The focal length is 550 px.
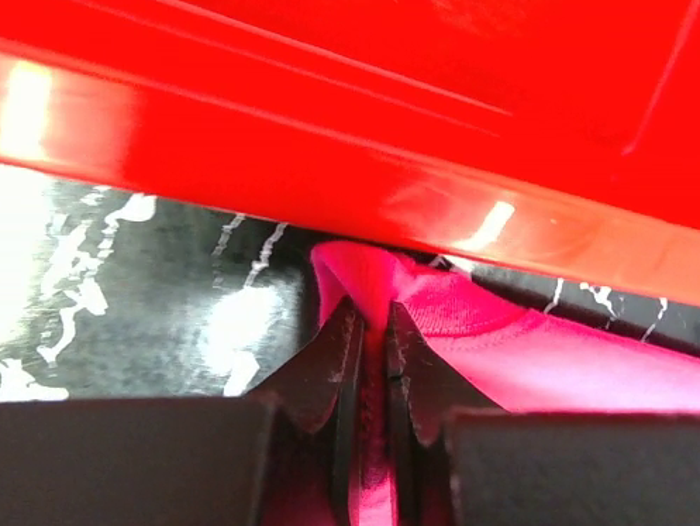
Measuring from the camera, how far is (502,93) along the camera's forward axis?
149 mm

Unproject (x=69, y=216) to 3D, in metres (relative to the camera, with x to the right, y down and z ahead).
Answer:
(-0.069, -0.011, 0.138)

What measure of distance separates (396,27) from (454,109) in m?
0.027

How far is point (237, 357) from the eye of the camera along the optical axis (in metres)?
0.167

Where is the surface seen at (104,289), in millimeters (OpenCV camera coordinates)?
(-64, 7, 148)

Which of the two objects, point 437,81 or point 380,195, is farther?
point 437,81

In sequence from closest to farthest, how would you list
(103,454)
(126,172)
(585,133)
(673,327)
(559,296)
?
(103,454), (126,172), (585,133), (559,296), (673,327)

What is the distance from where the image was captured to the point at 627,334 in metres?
0.209

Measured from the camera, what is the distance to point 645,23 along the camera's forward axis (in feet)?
0.492

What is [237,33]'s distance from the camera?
0.414 feet

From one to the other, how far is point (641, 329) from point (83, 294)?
19.6 centimetres

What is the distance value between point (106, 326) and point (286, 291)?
0.049m

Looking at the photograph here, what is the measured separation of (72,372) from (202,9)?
10.2 cm

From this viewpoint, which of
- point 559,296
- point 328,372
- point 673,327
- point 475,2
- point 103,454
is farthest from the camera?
point 673,327

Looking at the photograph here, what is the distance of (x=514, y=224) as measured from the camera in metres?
0.076

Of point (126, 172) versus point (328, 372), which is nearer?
point (126, 172)

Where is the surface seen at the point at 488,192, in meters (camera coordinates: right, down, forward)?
(0.019, -0.010, 0.073)

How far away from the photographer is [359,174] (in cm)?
6.8

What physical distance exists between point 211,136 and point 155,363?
0.115 metres

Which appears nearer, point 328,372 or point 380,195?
point 380,195

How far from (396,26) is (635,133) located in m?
0.083

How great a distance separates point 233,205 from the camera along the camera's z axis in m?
0.066

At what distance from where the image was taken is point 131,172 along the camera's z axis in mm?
62
